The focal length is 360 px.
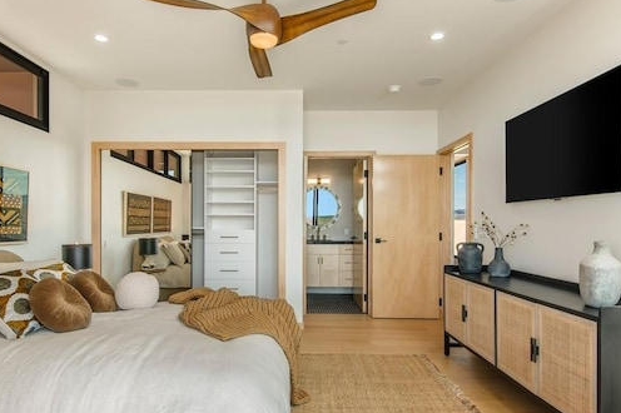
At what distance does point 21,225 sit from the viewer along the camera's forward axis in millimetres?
2977

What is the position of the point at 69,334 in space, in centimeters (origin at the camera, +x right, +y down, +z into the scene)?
(-125, 66, 177)

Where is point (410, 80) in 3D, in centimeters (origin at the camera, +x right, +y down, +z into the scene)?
(104, -132, 390)

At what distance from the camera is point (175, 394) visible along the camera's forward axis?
1340 millimetres

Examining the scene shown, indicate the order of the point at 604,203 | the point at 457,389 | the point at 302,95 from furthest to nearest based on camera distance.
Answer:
the point at 302,95, the point at 457,389, the point at 604,203

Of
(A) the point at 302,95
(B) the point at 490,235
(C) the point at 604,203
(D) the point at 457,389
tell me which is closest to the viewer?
(C) the point at 604,203

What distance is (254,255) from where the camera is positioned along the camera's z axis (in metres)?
4.59

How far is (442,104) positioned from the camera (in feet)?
15.4

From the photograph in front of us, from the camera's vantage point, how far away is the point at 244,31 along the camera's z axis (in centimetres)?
285

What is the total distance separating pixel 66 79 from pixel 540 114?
4.40 meters

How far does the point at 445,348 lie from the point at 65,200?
412 centimetres

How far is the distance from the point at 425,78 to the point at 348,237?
138 inches

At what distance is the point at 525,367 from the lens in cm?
222

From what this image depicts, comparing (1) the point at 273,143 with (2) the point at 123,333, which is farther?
(1) the point at 273,143

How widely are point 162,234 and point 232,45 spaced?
12.0 feet

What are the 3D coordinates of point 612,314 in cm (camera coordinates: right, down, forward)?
(136, 49, 166)

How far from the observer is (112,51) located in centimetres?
314

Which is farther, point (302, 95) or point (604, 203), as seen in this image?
point (302, 95)

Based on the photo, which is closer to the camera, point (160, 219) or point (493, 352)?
point (493, 352)

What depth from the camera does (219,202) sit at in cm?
483

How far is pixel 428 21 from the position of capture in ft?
9.04

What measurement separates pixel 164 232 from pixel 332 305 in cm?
298

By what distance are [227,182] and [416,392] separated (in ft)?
11.2
